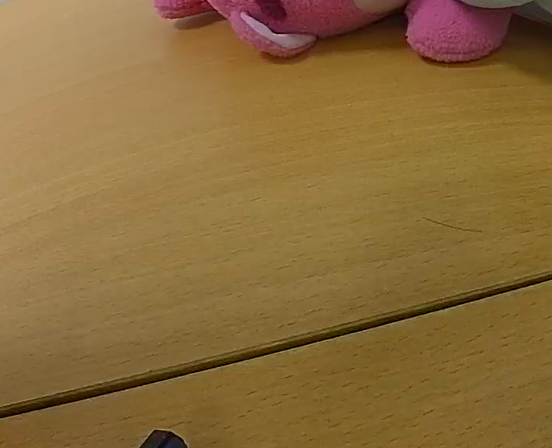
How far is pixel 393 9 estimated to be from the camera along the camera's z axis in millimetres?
233

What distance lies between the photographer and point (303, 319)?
0.134 metres

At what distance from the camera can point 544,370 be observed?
10.7 centimetres

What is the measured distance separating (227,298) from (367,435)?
5.9 cm

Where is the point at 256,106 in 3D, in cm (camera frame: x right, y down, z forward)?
(-1.0, -5.4, 21.9)

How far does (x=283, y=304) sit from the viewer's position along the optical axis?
5.45 inches

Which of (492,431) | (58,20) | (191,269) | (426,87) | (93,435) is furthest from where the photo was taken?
(58,20)

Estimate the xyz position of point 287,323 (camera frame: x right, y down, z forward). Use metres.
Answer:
(0.003, 0.028, 0.134)

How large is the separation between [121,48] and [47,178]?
141 mm

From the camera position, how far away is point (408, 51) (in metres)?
0.237

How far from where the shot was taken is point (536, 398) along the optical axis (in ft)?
0.335

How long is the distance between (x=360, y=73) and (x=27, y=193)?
0.169 meters

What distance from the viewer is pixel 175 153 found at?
0.204 meters

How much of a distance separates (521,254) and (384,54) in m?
0.143

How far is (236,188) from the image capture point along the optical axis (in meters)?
0.179

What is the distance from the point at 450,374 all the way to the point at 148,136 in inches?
6.66

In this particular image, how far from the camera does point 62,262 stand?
0.172m

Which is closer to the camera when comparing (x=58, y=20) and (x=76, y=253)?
(x=76, y=253)

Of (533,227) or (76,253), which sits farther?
(76,253)

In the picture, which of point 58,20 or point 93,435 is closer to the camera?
point 93,435

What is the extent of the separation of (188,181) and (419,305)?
0.338 feet

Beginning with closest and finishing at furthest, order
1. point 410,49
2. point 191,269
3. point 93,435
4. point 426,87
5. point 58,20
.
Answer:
1. point 93,435
2. point 191,269
3. point 426,87
4. point 410,49
5. point 58,20

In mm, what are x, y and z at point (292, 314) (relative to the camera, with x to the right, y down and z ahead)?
(5, 25, 135)
